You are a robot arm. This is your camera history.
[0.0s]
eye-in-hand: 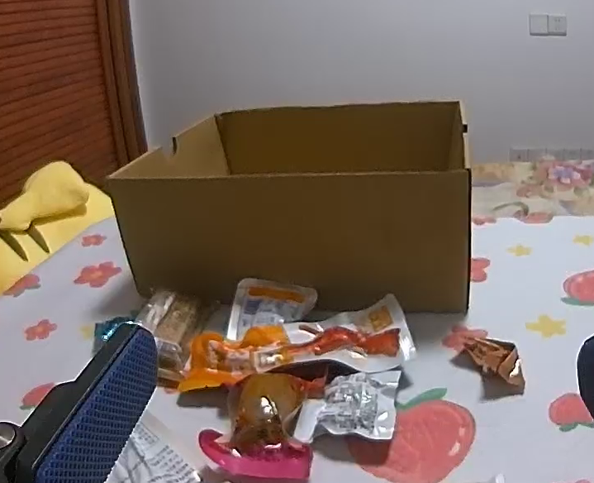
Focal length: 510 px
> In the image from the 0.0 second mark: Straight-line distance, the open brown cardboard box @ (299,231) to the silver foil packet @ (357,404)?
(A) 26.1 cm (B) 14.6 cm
(B)
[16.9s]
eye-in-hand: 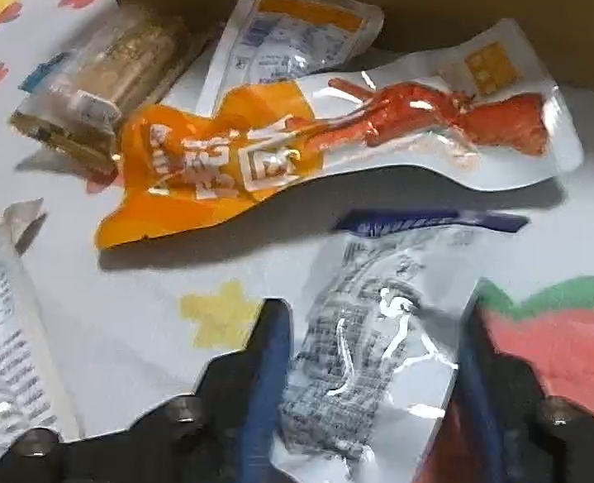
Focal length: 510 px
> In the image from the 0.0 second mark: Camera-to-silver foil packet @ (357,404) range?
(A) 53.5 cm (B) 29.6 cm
(B)
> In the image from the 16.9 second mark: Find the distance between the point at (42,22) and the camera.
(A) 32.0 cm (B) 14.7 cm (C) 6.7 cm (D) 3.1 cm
(A)
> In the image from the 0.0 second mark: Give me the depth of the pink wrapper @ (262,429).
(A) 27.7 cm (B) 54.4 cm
(A)
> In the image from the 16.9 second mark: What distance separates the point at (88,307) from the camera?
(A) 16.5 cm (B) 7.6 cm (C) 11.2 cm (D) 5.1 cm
(A)
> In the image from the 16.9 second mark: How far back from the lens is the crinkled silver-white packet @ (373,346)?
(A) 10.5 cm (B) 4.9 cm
(A)
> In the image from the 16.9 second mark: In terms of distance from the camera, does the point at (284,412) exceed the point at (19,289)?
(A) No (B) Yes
(A)
